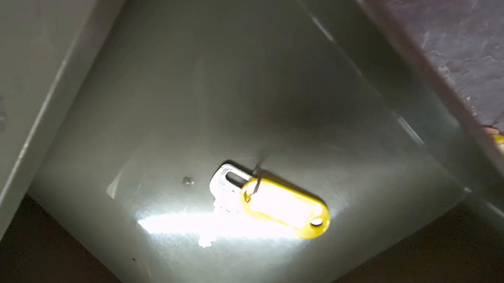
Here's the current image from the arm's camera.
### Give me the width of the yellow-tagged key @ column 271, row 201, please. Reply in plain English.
It measures about 1.9 cm.

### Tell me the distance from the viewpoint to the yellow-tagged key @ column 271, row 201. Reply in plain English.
Approximately 14.1 cm.

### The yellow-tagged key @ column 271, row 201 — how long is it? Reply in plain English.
I'd put the yellow-tagged key @ column 271, row 201 at 5.0 cm.

